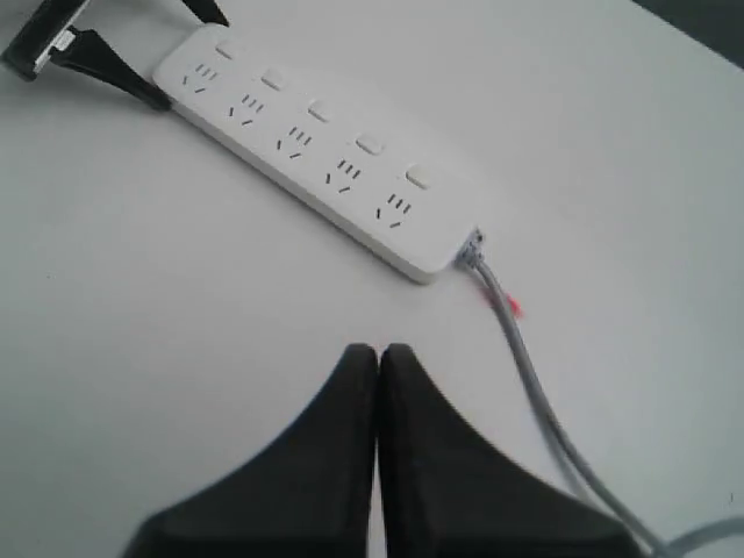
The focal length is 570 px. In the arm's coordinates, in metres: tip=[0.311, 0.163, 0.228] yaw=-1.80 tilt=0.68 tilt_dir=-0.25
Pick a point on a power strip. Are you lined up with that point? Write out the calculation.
Power strip: pixel (380, 194)
Spot straight below the gripper: (354, 438)
Error right in the picture ≈ 0.013 m
Error up in the picture ≈ 0.154 m
Picture right, in the arm's axes = (cos(yaw), sin(yaw)) = (cos(-1.80), sin(-1.80)) = (-0.227, -0.974)
Picture up, in the arm's axes = (-sin(yaw), cos(yaw)) = (0.974, -0.227)
Move = error right · picture right + error up · picture up = 0.013 · (-0.227, -0.974) + 0.154 · (0.974, -0.227) = (0.147, -0.048) m
Goal = tip + move = (0.311, 0.163) + (0.147, -0.048) = (0.458, 0.115) m
Distance to move = √(0.147² + (-0.048)²) = 0.155 m
Lined up (within 0.02 m)? 0.155 ≥ 0.02, so no
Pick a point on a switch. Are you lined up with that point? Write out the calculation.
Switch: pixel (367, 142)
Spot straight below the gripper: (354, 438)
Error right in the picture ≈ 0.004 m
Error up in the picture ≈ 0.195 m
Picture right, in the arm's axes = (cos(yaw), sin(yaw)) = (cos(-1.80), sin(-1.80)) = (-0.227, -0.974)
Picture up, in the arm's axes = (-sin(yaw), cos(yaw)) = (0.974, -0.227)
Move = error right · picture right + error up · picture up = 0.004 · (-0.227, -0.974) + 0.195 · (0.974, -0.227) = (0.189, -0.048) m
Goal = tip + move = (0.311, 0.163) + (0.189, -0.048) = (0.500, 0.115) m
Distance to move = √(0.189² + (-0.048)²) = 0.195 m
Lined up (within 0.02 m)? 0.195 ≥ 0.02, so no
